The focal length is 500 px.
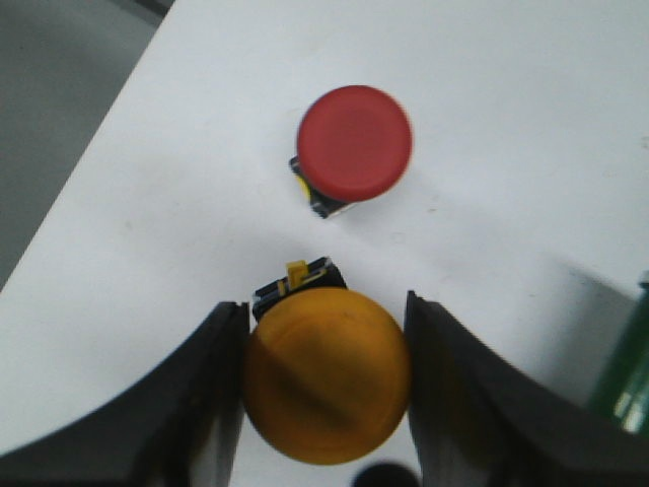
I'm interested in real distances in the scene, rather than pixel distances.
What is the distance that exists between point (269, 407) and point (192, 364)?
1.10 inches

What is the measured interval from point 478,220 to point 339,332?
141 mm

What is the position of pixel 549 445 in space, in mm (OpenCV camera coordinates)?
(28, 29, 64)

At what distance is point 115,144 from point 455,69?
6.41 inches

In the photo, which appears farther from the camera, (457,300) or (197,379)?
(457,300)

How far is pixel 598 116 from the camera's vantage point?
23.7cm

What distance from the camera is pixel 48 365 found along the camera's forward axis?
0.734 ft

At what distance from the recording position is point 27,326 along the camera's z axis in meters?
0.224

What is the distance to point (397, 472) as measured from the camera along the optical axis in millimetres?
225

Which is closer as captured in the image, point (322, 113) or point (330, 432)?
point (330, 432)

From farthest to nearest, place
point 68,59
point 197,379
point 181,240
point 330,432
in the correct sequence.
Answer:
1. point 68,59
2. point 181,240
3. point 330,432
4. point 197,379

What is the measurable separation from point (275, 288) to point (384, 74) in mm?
135

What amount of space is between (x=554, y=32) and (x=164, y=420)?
244mm

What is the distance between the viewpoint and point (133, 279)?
0.744 ft

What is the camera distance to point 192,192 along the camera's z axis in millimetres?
230

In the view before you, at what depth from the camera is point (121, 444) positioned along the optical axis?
64mm

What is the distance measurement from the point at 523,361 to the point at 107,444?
20.5 centimetres

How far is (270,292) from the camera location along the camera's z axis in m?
0.143

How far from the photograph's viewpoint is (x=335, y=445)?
0.352ft

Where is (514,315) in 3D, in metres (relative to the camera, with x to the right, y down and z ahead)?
(0.087, 0.043, 0.230)

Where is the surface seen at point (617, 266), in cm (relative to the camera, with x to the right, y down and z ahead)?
(13.5, 2.1, 23.2)

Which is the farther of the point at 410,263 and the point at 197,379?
the point at 410,263

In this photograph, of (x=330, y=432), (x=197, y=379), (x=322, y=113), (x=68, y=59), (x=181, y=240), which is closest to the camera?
(x=197, y=379)
